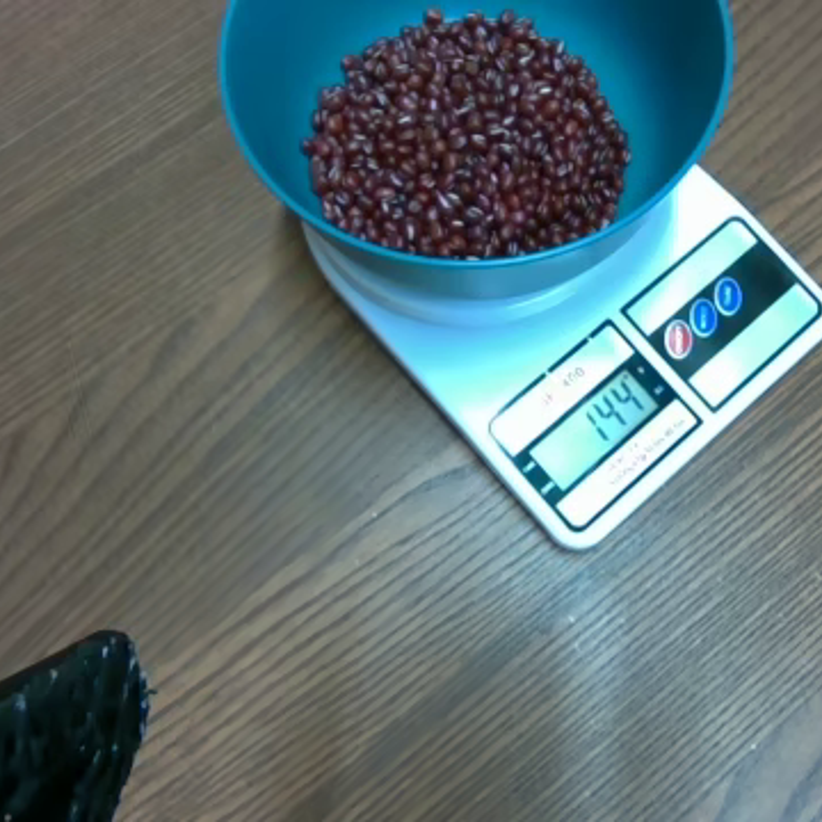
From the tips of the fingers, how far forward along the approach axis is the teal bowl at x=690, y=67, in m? 0.216 metres.
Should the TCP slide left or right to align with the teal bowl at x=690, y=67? Right.
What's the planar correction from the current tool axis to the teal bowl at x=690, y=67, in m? Right by 0.064 metres, up by 0.067 metres.
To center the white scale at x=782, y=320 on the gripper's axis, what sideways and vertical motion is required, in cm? Right by 11.2 centimetres, down by 2.7 centimetres.
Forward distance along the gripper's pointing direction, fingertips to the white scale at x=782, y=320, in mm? 217 millimetres.
